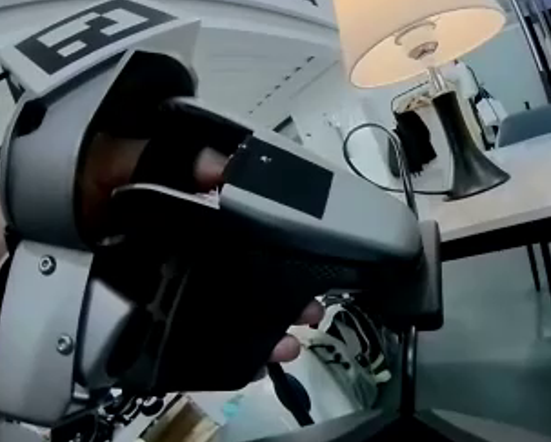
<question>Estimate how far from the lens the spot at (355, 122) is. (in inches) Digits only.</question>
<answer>138.3</answer>
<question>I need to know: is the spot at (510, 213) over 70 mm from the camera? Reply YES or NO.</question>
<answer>YES</answer>
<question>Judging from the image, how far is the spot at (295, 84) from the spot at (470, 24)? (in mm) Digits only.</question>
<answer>4312</answer>
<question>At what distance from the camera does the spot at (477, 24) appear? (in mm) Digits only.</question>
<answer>268</answer>
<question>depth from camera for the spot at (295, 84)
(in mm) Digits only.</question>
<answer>4210</answer>
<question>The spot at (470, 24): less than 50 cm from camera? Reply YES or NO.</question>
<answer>YES</answer>
